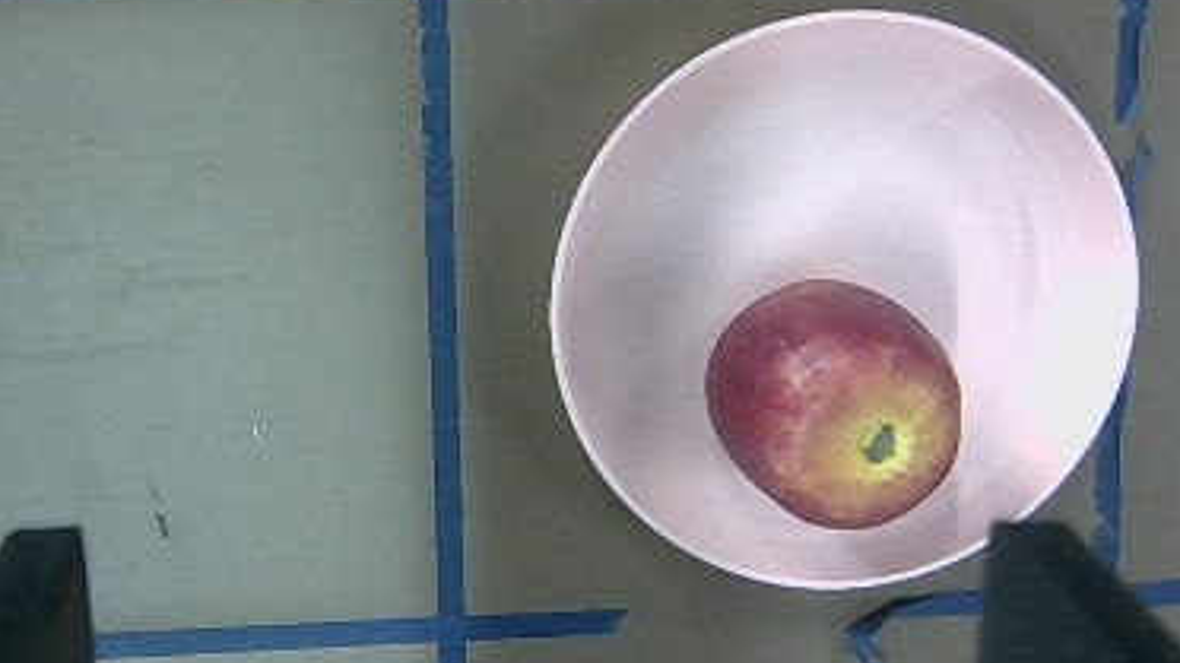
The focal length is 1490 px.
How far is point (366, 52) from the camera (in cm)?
50.2
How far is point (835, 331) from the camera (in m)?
0.459
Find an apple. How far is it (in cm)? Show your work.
Location: (832, 398)
Opposite edges: (746, 311), (927, 493)
Size in pixels = sqrt((927 - 746)^2 + (493 - 311)^2) = 257 px
Physical size: about 7.8 cm
Distance = focal length * physical size / size in pixels = 1490 * 7.8 / 257 = 45.2 cm
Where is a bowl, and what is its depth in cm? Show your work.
Location: (883, 150)
Opposite edges: (633, 509), (1055, 88)
Size in pixels = sqrt((1055 - 633)^2 + (509 - 88)^2) = 596 px
Physical size: about 19.7 cm
Distance = focal length * physical size / size in pixels = 1490 * 19.7 / 596 = 49.2 cm
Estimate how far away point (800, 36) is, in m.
0.481
